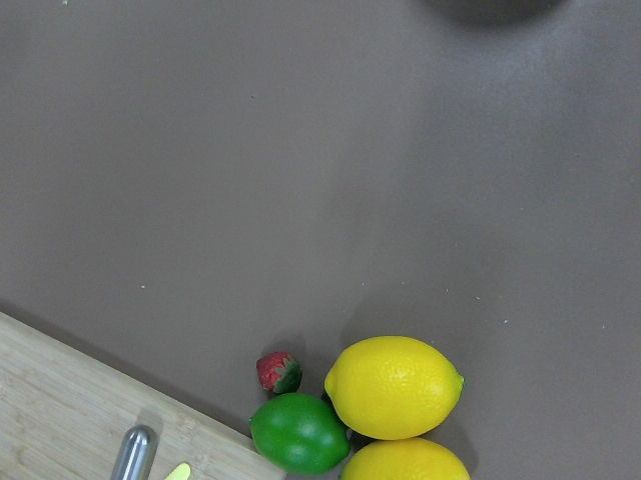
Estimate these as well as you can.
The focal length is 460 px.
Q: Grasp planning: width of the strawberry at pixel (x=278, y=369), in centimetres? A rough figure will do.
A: 3 centimetres
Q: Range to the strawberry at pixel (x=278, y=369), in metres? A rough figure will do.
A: 0.34 metres
